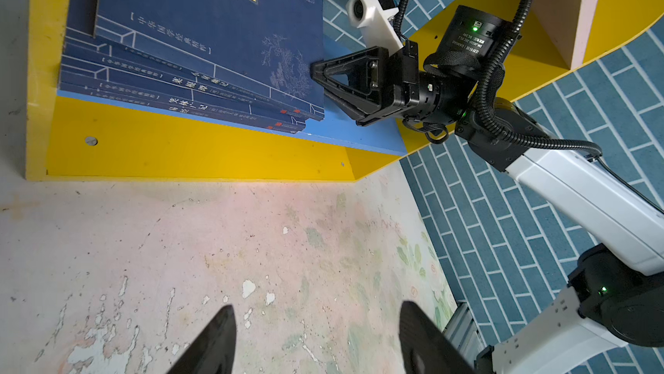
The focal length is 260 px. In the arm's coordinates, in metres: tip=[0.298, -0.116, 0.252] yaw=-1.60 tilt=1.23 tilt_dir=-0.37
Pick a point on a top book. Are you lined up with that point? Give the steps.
Top book: pixel (194, 6)
Spot straight below the gripper: (132, 347)
Offset right in the image ≈ -0.073 m (measured parallel to the ground, though from here the point appears right of the landing spot)
Offset up in the image ≈ 0.186 m
Image right, in the arm's axes = (cos(yaw), sin(yaw)) = (cos(-1.60), sin(-1.60)) = (-0.029, -1.000)
Image up, in the arm's axes = (-sin(yaw), cos(yaw)) = (1.000, -0.029)
Move = offset right × image right + offset up × image up = -0.073 × (-0.029, -1.000) + 0.186 × (1.000, -0.029) = (0.188, 0.068) m
Target = tip + move = (0.298, -0.116) + (0.188, 0.068) = (0.486, -0.048) m
Length of the move = √(0.188² + 0.068²) = 0.200 m
Lined up (within 0.02 m)? 0.200 ≥ 0.02, so no
